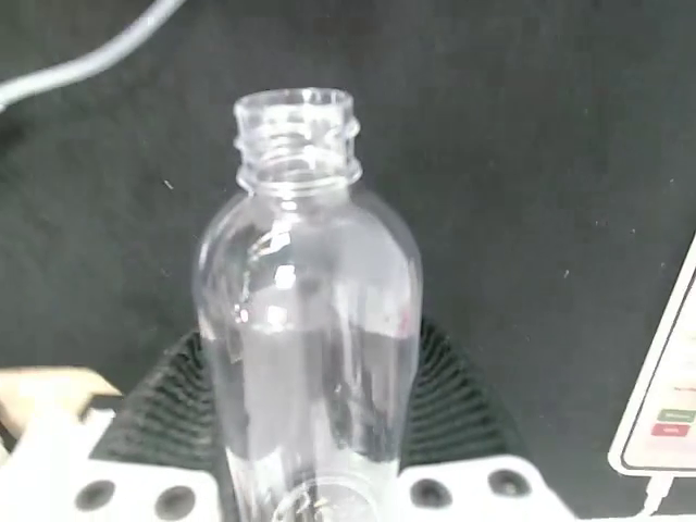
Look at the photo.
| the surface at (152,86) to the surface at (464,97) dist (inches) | 5 |
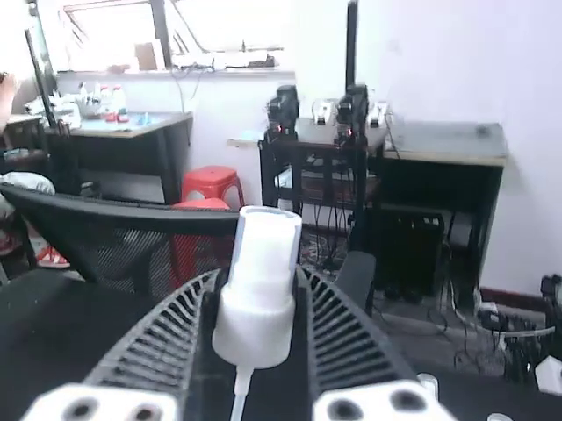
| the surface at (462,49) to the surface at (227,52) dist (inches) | 45 |
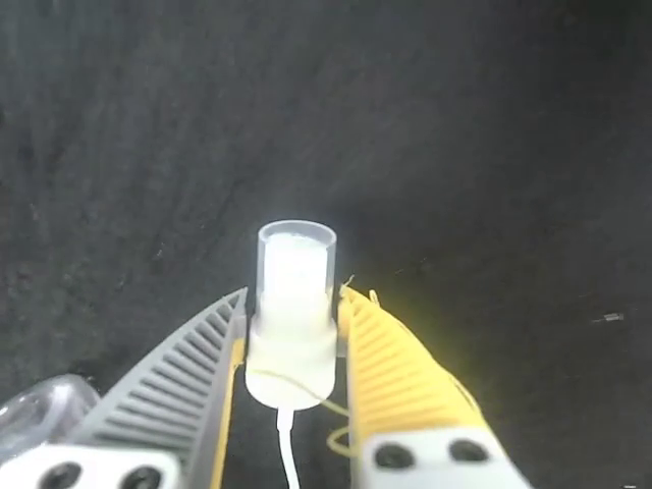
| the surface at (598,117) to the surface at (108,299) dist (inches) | 6 |
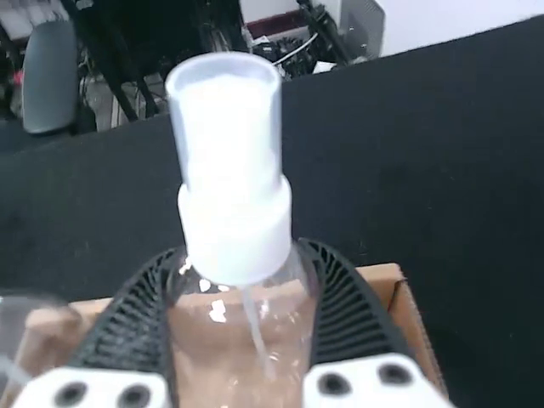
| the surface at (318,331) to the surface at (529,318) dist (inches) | 7 |
